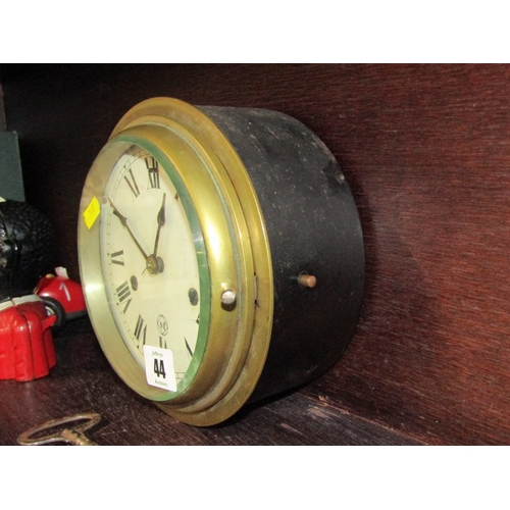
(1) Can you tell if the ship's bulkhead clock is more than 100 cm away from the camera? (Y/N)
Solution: N.
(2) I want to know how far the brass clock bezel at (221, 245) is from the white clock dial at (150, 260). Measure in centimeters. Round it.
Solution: Best guess: 8 cm.
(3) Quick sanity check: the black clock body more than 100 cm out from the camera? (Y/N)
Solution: N.
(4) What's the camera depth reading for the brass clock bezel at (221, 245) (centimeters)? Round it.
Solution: I'd estimate 53 cm.
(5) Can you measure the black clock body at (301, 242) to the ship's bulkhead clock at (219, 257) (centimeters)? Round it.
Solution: About 5 cm apart.
